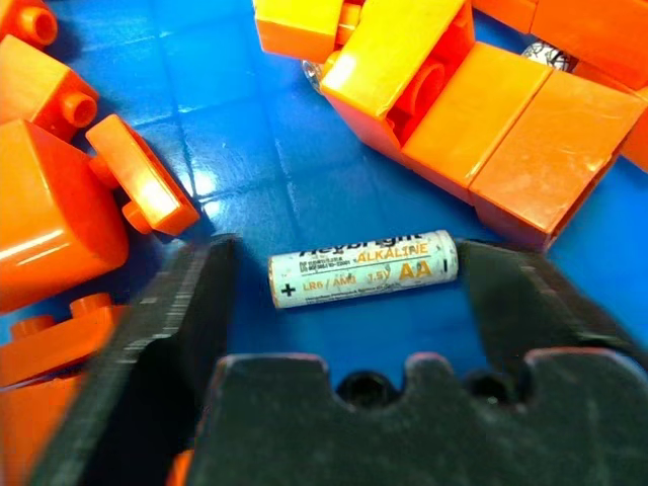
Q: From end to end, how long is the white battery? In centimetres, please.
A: 4.5
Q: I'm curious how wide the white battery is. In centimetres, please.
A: 1.3
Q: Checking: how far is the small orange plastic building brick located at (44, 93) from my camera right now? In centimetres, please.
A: 9.9
